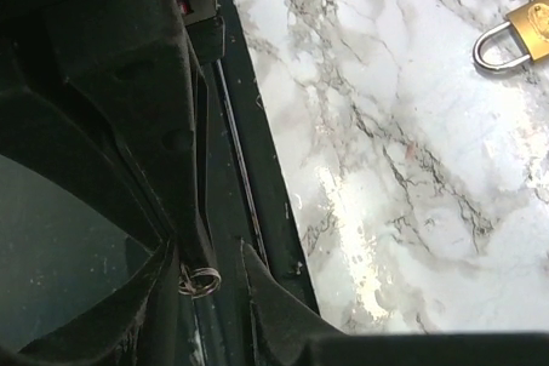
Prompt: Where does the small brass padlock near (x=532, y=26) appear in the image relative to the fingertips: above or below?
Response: above

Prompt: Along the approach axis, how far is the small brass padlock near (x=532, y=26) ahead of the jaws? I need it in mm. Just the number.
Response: 174

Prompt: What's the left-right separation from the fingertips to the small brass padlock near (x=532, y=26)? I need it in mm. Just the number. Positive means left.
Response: -190

